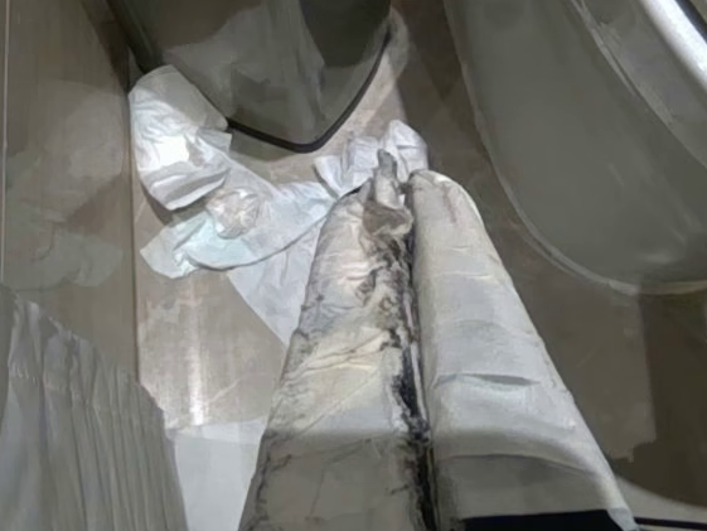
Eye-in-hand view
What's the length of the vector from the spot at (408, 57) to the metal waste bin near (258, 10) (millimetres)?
276

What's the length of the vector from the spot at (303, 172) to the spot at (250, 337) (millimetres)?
163

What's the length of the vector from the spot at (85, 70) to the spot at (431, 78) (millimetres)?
338

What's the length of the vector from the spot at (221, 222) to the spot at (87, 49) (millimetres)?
185

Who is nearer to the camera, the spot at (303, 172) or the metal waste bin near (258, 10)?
metal waste bin near (258, 10)

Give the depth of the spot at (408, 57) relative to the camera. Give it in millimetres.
798

